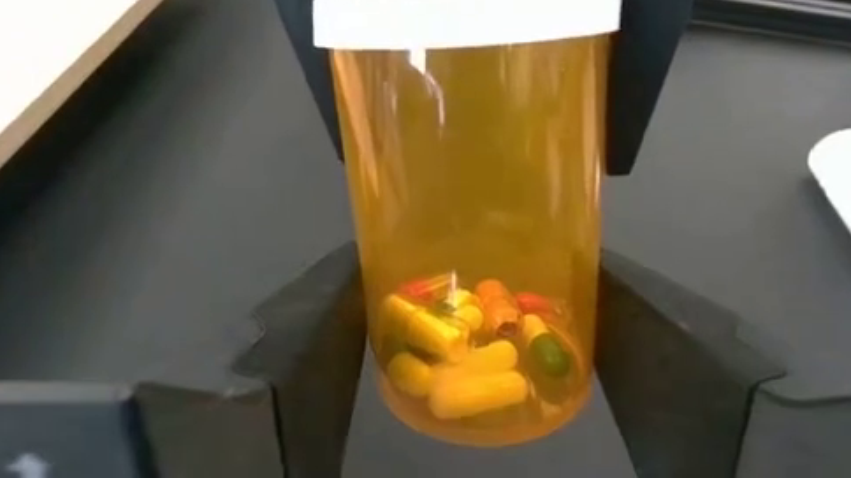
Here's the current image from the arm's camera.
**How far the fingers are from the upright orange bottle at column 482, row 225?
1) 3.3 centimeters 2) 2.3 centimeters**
1) 3.3 centimeters

